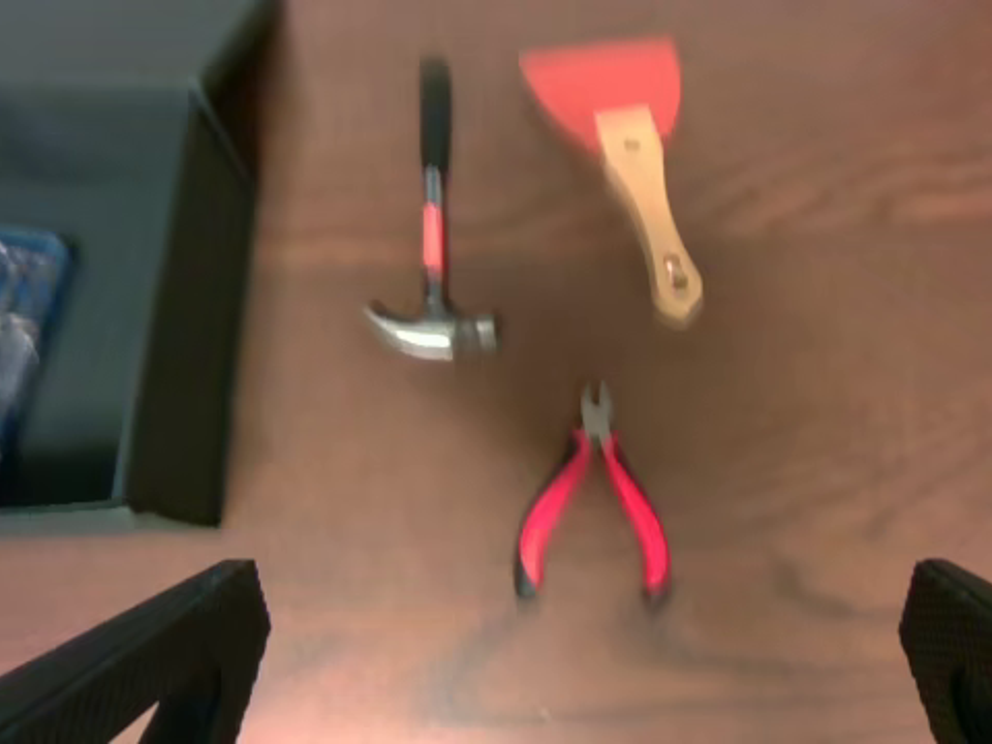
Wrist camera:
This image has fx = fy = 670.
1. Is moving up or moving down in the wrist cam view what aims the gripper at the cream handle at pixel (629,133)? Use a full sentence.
Judging by the wrist camera, the tool tip reaches alignment with the cream handle at pixel (629,133) by moving up.
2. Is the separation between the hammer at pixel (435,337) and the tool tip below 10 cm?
no
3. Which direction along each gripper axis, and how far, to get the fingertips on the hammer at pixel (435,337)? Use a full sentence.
In the end effector's own frame, reaching the hammer at pixel (435,337) takes a move of 7.3 cm left, 5.3 cm down and 23.7 cm forward.
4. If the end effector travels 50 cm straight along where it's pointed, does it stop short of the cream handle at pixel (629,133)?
no
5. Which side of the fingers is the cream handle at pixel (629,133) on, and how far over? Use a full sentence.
Taken left-right from the claw, the cream handle at pixel (629,133) is located 2.6 cm right.
